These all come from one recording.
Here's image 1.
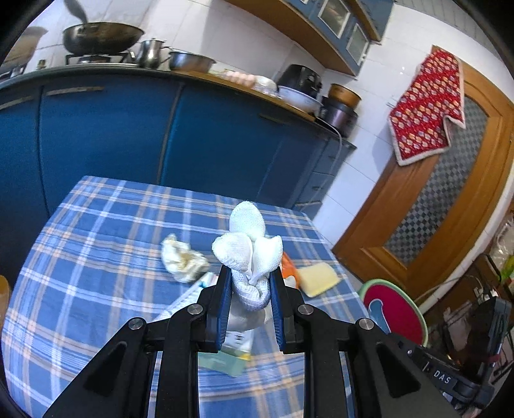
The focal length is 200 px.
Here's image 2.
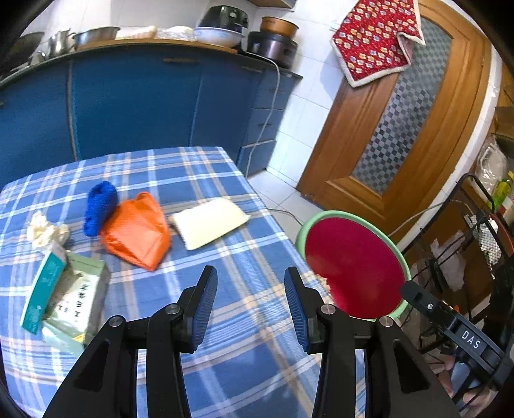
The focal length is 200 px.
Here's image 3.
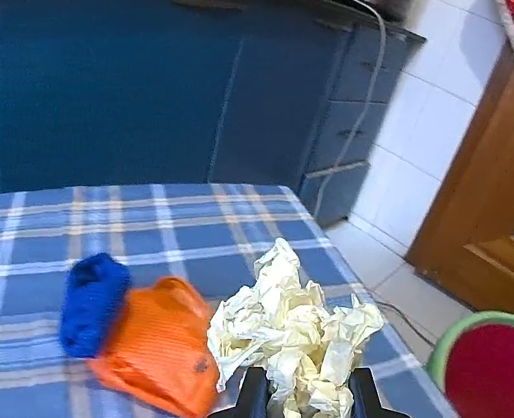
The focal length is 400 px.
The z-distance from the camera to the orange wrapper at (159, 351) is 21.6 cm.
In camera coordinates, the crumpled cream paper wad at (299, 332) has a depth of 11.4 cm.
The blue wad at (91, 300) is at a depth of 20.1 cm.
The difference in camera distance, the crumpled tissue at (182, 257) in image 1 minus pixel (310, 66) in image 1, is -91.1 cm.
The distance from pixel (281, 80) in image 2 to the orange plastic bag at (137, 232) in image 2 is 114.8 cm.
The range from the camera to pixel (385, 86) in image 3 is 124.7 cm.
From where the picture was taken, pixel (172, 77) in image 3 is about 67.8 cm away.
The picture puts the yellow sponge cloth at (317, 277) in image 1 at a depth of 30.5 cm.
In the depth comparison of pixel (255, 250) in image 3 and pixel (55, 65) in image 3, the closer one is pixel (255, 250) in image 3.
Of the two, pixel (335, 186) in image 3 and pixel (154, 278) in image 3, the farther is pixel (335, 186) in image 3.
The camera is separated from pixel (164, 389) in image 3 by 20.2 cm.
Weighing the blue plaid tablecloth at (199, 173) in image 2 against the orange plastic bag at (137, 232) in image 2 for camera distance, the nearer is the orange plastic bag.
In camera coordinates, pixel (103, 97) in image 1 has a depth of 29.6 cm.
